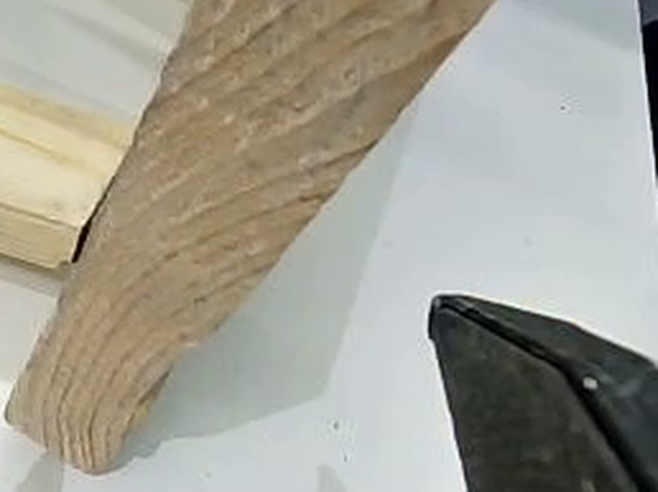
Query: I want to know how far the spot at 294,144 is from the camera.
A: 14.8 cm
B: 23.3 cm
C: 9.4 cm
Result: C: 9.4 cm
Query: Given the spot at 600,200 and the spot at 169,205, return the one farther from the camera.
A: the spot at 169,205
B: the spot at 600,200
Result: B: the spot at 600,200
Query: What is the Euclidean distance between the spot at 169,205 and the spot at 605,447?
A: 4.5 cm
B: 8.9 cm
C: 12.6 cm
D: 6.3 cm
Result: D: 6.3 cm
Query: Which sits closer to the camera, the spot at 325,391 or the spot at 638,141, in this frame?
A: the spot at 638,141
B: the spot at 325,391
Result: B: the spot at 325,391
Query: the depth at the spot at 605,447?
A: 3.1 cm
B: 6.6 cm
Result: B: 6.6 cm
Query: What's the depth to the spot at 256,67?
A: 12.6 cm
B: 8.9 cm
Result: B: 8.9 cm
